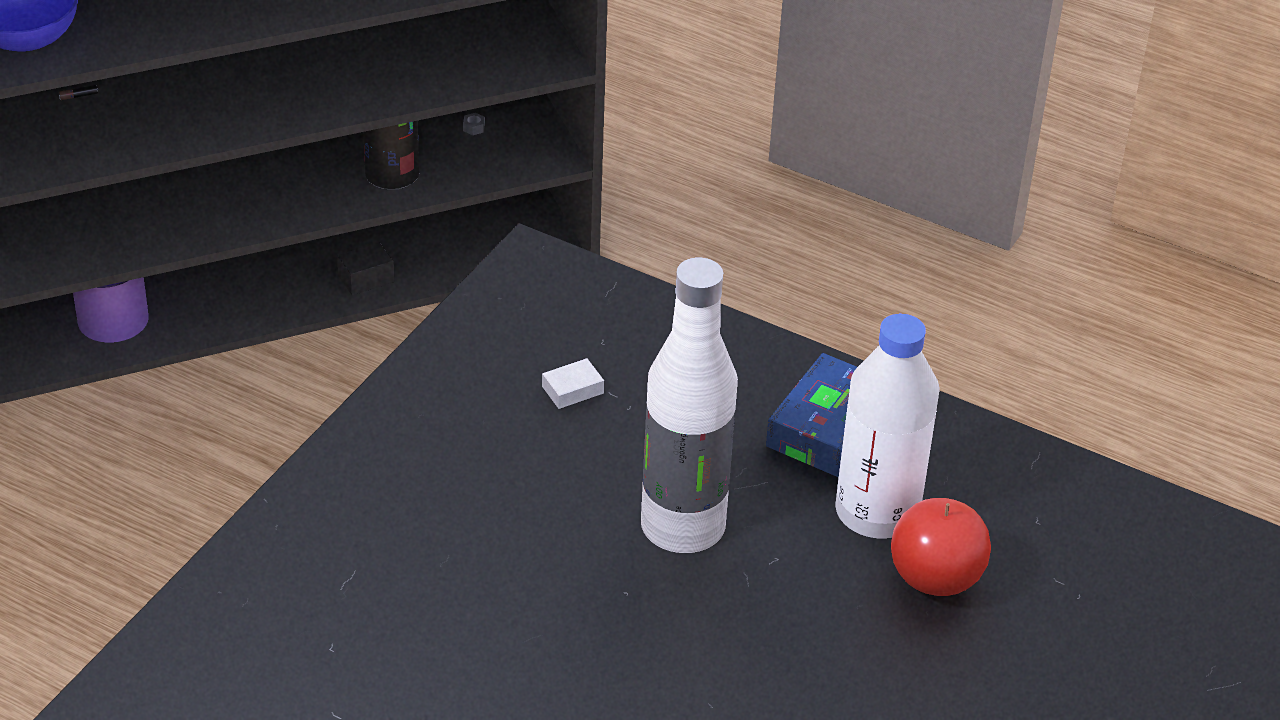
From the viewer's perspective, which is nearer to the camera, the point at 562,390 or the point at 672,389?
the point at 672,389

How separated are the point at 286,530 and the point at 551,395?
228 mm

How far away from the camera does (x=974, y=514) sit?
1.72m

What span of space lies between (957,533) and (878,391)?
10.9cm

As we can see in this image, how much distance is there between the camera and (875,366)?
1696 millimetres

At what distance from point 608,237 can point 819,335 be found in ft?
1.05

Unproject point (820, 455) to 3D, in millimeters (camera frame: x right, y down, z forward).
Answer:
(129, 68, 1815)

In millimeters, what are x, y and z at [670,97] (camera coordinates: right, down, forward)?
(42, -363, 3503)

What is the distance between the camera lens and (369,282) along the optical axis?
315.4 cm

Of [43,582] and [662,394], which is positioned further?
[43,582]

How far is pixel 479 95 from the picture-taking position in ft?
9.80

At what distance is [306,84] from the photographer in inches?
117.77

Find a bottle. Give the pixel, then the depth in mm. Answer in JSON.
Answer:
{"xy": [887, 430], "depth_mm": 1706}

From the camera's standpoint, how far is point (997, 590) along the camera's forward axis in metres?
1.74

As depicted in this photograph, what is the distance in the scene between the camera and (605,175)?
3.37 m

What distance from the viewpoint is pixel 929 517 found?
1.71 meters

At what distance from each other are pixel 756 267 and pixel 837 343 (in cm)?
17.1
